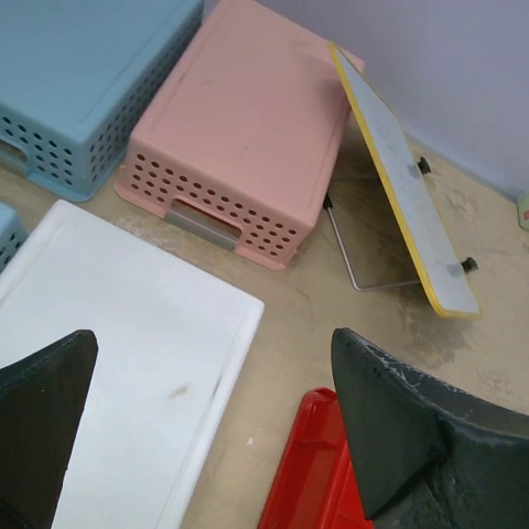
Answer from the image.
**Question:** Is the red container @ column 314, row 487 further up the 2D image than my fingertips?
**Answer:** no

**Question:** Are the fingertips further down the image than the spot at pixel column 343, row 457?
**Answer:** no

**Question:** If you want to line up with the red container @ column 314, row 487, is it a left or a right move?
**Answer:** right

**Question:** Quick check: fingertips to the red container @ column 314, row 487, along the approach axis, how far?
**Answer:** 1.8 centimeters

